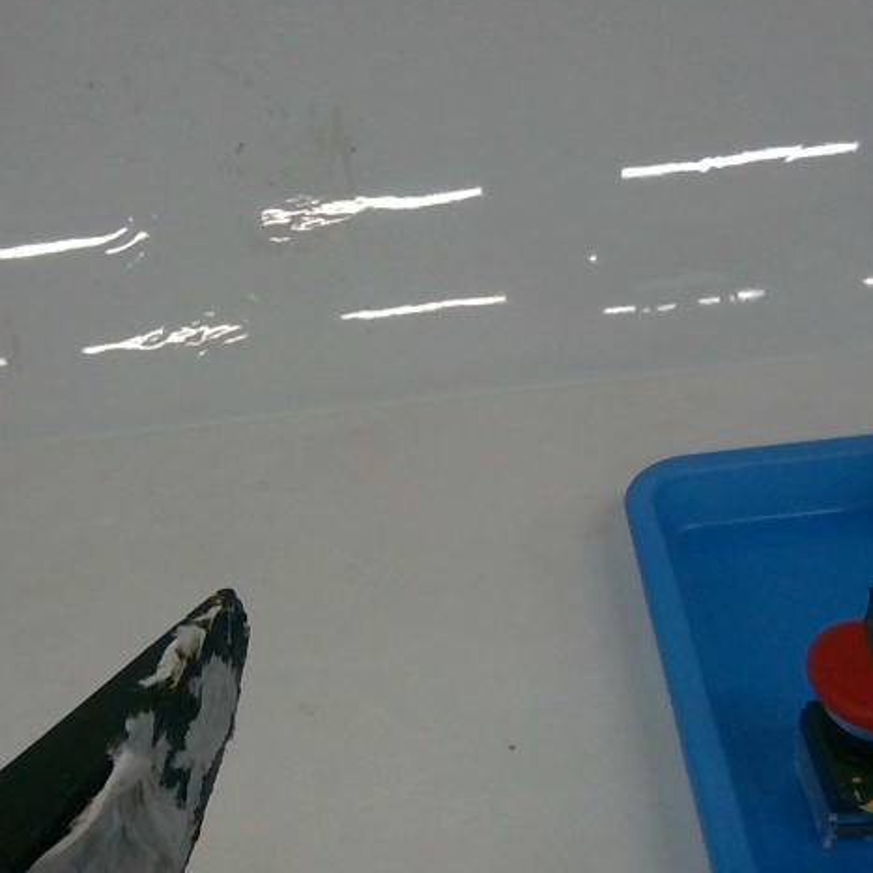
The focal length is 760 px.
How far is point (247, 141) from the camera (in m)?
0.51
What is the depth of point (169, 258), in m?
0.53
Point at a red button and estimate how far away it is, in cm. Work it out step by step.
Pixel: (855, 679)
Edges: (828, 626), (864, 736)
Apparent span = √((864 - 828)² + (736 - 626)²) = 116 px
True span ≈ 3.3 cm
Depth = focal length · true span / apparent span = 760 · 3.3 / 116 = 21.6 cm
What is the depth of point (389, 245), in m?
0.52
